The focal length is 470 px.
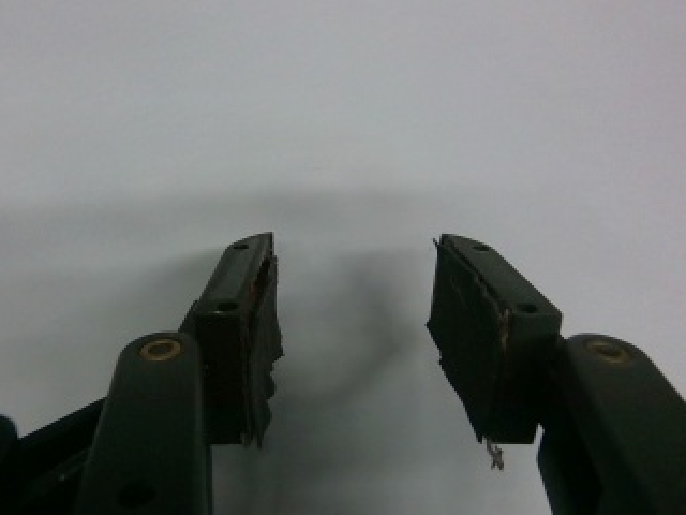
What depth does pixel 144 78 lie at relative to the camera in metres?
0.137

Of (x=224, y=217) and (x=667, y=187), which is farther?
(x=667, y=187)

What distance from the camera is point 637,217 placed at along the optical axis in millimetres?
155

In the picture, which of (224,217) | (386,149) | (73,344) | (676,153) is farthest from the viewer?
(676,153)

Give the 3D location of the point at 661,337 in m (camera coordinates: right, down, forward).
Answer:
(0.090, 0.023, 0.137)

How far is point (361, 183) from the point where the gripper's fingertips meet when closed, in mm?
35

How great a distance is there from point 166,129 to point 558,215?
12.1 centimetres

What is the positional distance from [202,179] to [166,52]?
0.162ft

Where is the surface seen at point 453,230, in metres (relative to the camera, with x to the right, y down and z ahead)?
(0.032, -0.008, 0.137)

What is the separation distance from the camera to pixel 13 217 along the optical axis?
11.0 cm

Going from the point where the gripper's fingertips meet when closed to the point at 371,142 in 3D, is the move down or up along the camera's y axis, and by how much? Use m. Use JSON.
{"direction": "up", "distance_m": 0.038}

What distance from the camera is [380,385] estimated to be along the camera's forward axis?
11.4cm

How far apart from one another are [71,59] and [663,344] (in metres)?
0.191

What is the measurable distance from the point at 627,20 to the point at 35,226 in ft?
0.773

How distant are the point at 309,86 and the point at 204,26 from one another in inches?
1.64

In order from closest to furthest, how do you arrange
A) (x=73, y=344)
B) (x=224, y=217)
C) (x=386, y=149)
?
(x=73, y=344) → (x=224, y=217) → (x=386, y=149)

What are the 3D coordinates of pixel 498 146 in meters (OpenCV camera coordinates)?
(0.051, -0.036, 0.156)

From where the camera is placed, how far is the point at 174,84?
13.9 cm

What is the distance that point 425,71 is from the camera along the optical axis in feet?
0.538

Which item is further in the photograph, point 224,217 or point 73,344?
point 224,217

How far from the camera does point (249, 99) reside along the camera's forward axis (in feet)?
0.468

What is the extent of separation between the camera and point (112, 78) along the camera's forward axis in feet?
0.443

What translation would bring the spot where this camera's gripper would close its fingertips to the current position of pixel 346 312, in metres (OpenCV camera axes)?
(-0.002, 0.012, 0.007)

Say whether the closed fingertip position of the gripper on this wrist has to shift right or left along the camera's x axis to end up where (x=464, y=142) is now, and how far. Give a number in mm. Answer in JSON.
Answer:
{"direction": "right", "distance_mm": 36}

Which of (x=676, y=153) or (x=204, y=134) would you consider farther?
(x=676, y=153)

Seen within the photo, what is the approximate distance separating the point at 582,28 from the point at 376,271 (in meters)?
0.147

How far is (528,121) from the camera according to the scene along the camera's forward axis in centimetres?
16.4
